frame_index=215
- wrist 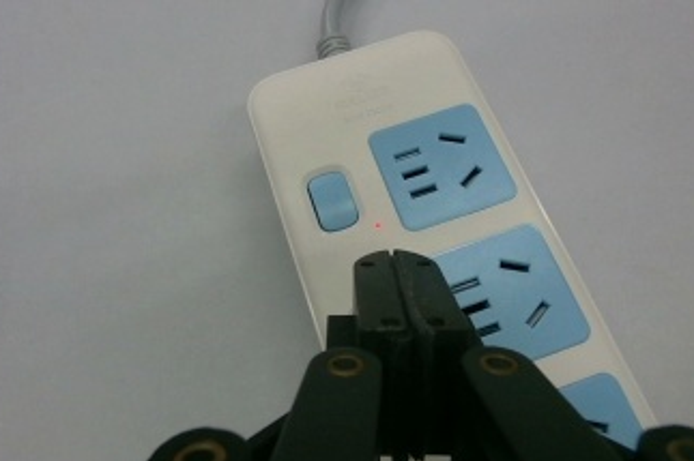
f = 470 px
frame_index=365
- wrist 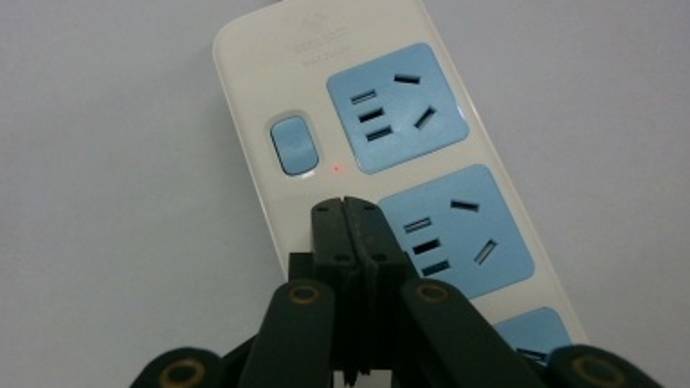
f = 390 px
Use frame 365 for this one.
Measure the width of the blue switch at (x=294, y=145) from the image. 0.5 inches
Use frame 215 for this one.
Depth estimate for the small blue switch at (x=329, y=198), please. 5.3 inches
